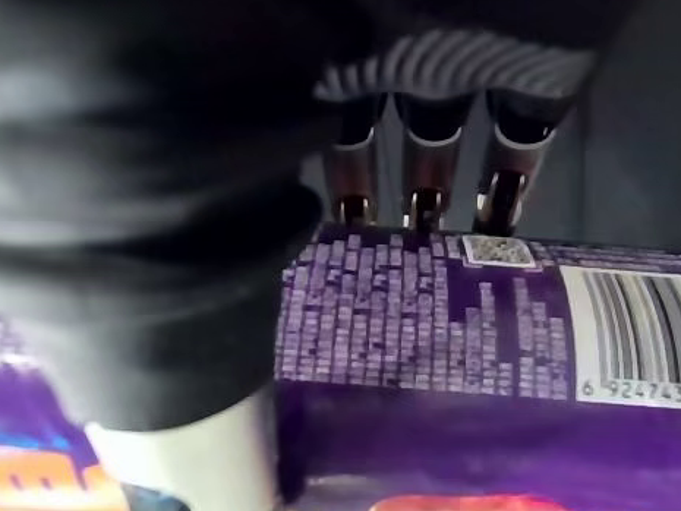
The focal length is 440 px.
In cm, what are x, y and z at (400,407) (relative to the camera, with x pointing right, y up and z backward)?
(1.2, -3.1, -8.6)

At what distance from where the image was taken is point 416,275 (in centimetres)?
9.9

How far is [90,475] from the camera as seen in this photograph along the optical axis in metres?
0.089

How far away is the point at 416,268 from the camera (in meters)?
0.100

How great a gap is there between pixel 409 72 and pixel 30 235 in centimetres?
5.3

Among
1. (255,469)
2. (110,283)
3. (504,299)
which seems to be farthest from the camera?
(504,299)

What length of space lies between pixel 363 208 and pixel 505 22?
0.284 feet

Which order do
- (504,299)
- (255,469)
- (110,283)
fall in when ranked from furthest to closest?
1. (504,299)
2. (255,469)
3. (110,283)

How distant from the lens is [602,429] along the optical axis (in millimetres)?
84

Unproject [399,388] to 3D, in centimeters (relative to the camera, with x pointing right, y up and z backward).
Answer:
(1.2, -2.7, -8.7)

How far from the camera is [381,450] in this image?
0.085 meters

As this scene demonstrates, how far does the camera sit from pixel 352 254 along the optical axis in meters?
0.103

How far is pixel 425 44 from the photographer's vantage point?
6.5cm

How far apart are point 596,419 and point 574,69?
6.6 cm

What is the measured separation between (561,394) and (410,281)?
0.127ft

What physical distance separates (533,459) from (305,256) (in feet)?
0.210

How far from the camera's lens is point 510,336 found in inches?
3.58

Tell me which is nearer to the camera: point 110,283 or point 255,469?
point 110,283

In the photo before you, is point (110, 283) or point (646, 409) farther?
point (646, 409)

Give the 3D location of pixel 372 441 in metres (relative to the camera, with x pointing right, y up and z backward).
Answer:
(0.006, -0.037, -0.085)

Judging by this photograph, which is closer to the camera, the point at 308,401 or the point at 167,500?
the point at 167,500

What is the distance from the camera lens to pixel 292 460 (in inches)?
3.38

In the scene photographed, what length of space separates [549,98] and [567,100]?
13mm
